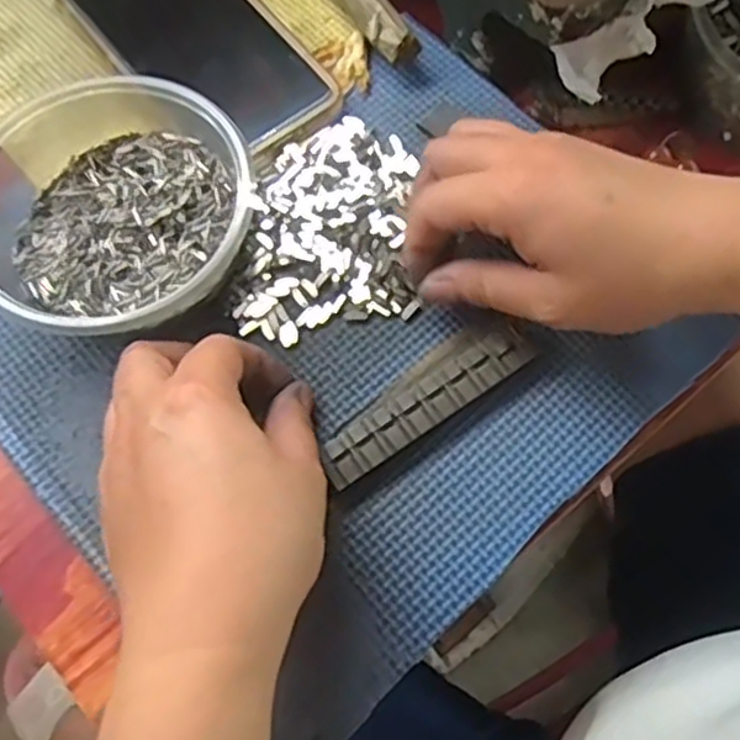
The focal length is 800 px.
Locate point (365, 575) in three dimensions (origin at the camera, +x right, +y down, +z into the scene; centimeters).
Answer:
(-0.1, 7.8, 30.2)

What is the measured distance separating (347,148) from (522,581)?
31.08 inches

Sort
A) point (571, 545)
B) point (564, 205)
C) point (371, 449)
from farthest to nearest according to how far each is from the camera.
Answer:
point (571, 545) → point (371, 449) → point (564, 205)

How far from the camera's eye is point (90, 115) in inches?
13.80

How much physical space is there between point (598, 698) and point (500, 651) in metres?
0.684

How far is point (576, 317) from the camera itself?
0.292 metres

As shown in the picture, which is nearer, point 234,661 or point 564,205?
point 234,661

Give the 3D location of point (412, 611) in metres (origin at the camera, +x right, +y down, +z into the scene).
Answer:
(0.016, 0.092, 0.298)

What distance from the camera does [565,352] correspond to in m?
0.330

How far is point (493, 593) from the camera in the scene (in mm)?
1025

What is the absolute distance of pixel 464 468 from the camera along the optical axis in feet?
1.045

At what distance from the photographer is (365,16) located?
38.9 cm

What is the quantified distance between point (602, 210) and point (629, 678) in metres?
0.235

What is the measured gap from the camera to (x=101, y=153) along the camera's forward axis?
0.365m

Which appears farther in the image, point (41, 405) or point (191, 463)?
point (41, 405)

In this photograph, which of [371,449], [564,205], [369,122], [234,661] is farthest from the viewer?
[369,122]

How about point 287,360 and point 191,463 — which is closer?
point 191,463

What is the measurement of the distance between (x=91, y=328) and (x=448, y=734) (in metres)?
0.291

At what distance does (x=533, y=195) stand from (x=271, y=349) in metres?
0.130

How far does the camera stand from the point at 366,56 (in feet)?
1.294

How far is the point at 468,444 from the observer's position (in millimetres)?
321

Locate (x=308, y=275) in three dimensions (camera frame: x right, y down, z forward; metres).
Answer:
(-0.026, -0.041, 0.354)

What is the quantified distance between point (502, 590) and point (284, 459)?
82.3 centimetres
